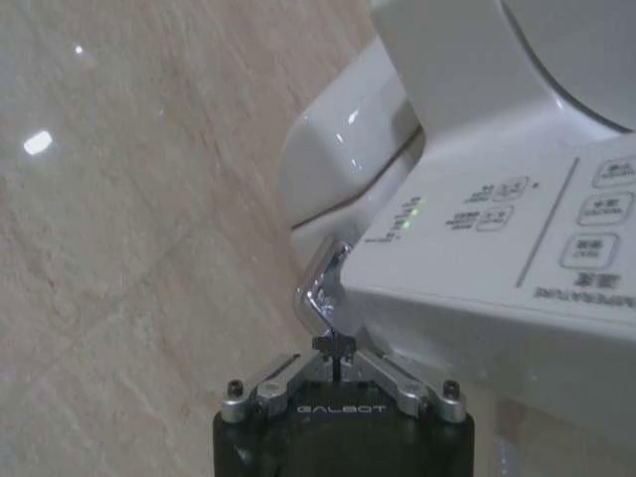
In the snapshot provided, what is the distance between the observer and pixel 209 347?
1.107 feet

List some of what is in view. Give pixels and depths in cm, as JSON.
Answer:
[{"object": "bent chrome lever", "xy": [320, 289], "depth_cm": 23.3}]

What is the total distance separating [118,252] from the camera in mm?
312

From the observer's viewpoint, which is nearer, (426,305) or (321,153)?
(426,305)

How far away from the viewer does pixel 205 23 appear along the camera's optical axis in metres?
0.368

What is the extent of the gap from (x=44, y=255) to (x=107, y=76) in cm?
14.5

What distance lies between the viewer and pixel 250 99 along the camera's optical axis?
1.259 feet

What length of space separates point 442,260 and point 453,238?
0.40 inches

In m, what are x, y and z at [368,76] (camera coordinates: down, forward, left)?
(-0.101, 0.251, -0.038)

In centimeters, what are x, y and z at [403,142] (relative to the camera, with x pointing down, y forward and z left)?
(-5.9, 23.9, -6.3)

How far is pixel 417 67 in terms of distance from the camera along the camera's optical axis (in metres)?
0.181

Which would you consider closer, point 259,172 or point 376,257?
point 376,257

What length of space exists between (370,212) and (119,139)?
0.264m

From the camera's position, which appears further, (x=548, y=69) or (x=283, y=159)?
(x=283, y=159)

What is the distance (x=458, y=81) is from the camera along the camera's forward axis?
0.167 metres

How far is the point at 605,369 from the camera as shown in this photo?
7.8cm

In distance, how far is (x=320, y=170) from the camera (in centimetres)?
25.3

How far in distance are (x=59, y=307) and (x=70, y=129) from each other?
12.7 cm
